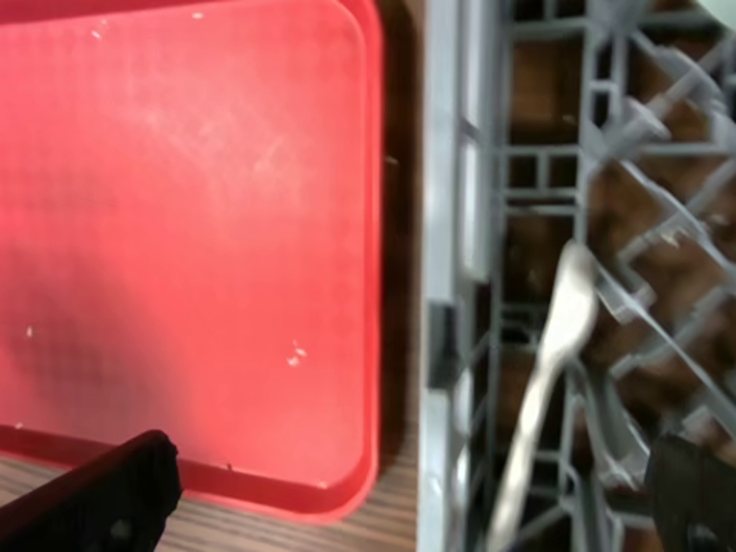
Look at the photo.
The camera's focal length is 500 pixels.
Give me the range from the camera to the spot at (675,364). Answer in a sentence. In this image, the depth of the spot at (675,364) is roughly 21.8 cm.
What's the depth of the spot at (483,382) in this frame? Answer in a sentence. The camera sees the spot at (483,382) at a depth of 22.7 cm.
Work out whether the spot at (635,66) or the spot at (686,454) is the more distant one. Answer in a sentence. Checking the spot at (635,66) against the spot at (686,454), the farther from the camera turns out to be the spot at (635,66).
